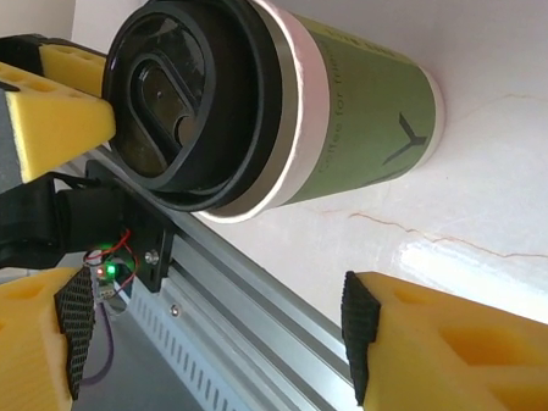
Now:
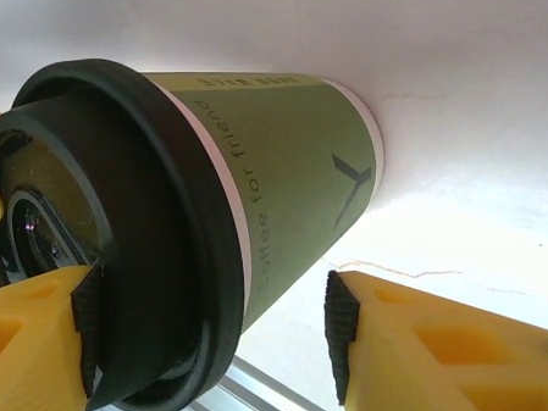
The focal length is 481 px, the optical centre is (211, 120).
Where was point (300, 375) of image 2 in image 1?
hidden
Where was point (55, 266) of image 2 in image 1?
on the gripper
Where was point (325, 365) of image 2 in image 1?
hidden
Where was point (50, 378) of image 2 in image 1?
on the gripper
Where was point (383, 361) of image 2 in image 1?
on the gripper
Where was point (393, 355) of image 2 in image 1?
on the gripper
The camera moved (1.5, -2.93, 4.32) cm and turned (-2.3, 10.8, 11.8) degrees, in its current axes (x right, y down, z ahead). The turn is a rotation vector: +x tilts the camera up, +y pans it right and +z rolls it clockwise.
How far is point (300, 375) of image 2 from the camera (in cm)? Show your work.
Same point in image 1: hidden, so can't triangulate
Depth: about 22.1 cm
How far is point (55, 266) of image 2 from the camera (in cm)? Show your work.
Same point in image 1: it moves with the camera, so can't triangulate
Depth: about 11.6 cm
